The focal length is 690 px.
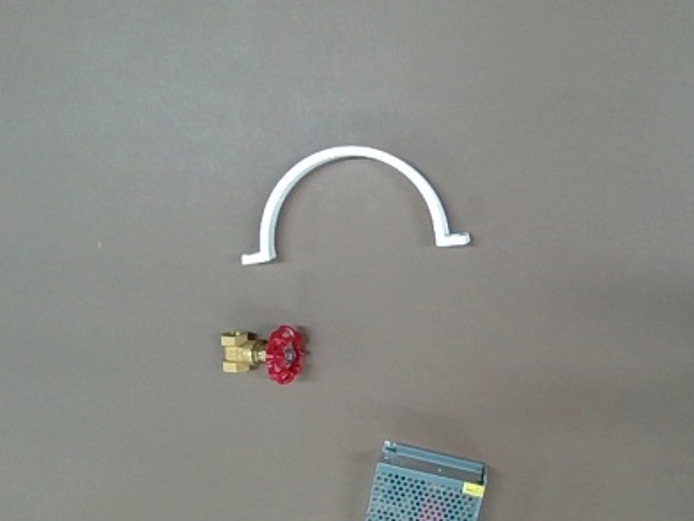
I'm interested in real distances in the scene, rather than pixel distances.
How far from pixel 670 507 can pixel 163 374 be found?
49.6 cm

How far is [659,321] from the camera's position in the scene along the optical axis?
1.898 feet

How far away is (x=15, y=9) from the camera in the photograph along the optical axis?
661 millimetres

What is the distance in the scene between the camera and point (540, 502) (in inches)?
24.24

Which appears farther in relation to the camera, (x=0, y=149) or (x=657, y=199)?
(x=0, y=149)

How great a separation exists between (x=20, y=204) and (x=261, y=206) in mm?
226

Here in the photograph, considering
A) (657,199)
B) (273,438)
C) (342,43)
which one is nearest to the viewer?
(657,199)

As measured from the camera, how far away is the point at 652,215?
57.1cm

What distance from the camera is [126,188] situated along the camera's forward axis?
660 millimetres

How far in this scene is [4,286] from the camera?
693 millimetres

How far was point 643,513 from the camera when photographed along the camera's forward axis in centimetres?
59.8

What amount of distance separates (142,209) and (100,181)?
0.150 feet

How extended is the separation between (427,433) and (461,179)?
23.5 centimetres

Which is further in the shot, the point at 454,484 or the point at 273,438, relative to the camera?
the point at 273,438

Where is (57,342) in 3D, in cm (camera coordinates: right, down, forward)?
(-27.3, 8.1, 68.9)

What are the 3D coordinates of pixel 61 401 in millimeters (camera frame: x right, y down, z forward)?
(-275, 138, 696)

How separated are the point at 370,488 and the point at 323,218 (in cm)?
25.9

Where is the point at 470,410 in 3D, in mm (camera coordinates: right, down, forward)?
(114, 139, 620)

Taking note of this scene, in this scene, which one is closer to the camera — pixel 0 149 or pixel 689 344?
pixel 689 344

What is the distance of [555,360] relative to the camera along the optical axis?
1.969 feet

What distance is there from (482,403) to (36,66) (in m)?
0.50

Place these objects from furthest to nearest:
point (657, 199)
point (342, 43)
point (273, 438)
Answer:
point (273, 438) → point (342, 43) → point (657, 199)

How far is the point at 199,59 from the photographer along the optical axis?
2.080 ft
